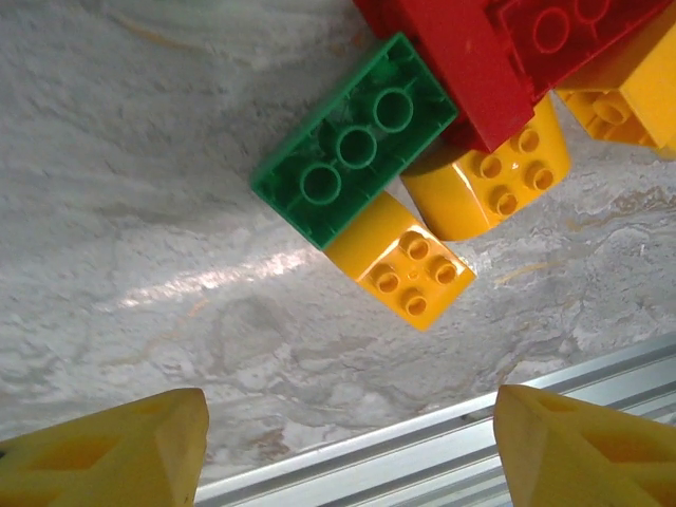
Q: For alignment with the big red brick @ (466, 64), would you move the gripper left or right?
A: Right for the big red brick @ (466, 64).
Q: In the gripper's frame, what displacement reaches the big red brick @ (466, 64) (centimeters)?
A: In the end effector's own frame, reaching the big red brick @ (466, 64) takes a move of 3.4 cm right, 7.0 cm up and 6.3 cm forward.
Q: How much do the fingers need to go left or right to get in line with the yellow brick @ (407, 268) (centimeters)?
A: Roughly 2.1 cm right for the yellow brick @ (407, 268).
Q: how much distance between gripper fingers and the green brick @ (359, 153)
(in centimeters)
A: About 7.8 cm straight-line.
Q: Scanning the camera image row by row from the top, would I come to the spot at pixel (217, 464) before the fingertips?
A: No.
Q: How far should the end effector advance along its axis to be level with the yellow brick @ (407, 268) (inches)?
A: I'd say 2.6 in.
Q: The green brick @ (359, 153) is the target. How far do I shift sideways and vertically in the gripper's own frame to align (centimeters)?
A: The in-plane displacement from the gripper axis to the green brick @ (359, 153) amounts to 0.3 cm right and 4.3 cm up.
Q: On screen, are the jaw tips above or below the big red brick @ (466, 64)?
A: In the photo, the jaw tips are below the big red brick @ (466, 64).
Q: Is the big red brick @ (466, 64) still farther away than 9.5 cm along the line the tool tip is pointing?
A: no
